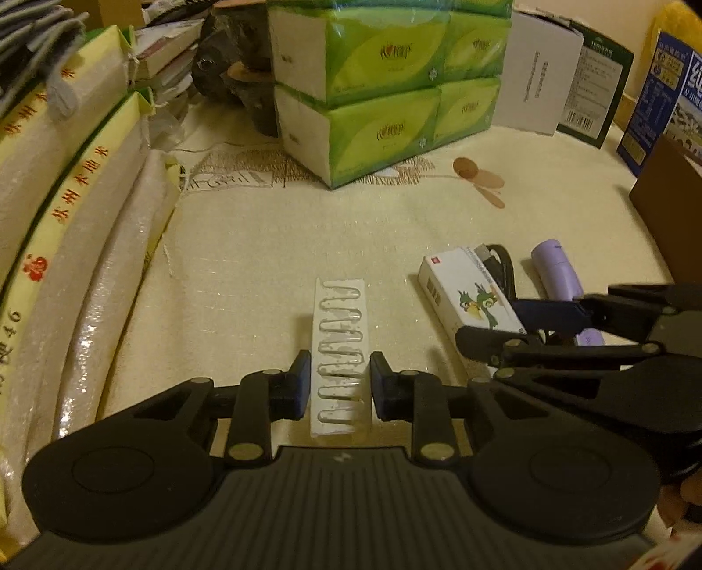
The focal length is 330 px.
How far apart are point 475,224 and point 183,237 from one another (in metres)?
0.25

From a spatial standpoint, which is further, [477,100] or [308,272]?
[477,100]

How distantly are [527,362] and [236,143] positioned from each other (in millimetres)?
356

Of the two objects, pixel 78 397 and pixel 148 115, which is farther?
pixel 148 115

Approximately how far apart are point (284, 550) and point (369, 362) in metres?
0.10

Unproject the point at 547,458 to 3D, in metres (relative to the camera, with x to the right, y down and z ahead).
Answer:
(0.042, 0.037, 0.050)

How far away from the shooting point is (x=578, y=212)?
0.29 m

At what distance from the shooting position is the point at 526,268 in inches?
9.40

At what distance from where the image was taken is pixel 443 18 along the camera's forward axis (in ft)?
0.69

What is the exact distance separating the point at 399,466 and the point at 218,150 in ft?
1.20

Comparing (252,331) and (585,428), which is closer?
(585,428)

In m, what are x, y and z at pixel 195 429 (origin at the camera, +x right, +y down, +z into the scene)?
(-0.037, 0.038, 0.071)

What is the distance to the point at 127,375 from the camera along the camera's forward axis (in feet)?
0.60

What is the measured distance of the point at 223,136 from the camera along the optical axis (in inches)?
13.89

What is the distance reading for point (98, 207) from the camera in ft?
0.56

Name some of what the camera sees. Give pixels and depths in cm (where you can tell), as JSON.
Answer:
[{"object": "white box", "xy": [470, 298], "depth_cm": 18.4}, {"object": "counter", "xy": [263, 272], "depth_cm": 23.4}, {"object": "black cable", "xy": [500, 259]}, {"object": "white strip", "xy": [339, 351], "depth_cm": 14.1}, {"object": "purple tube", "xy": [557, 272], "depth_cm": 21.0}]

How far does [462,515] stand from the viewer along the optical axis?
0.04 m

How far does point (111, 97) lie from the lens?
0.17 m
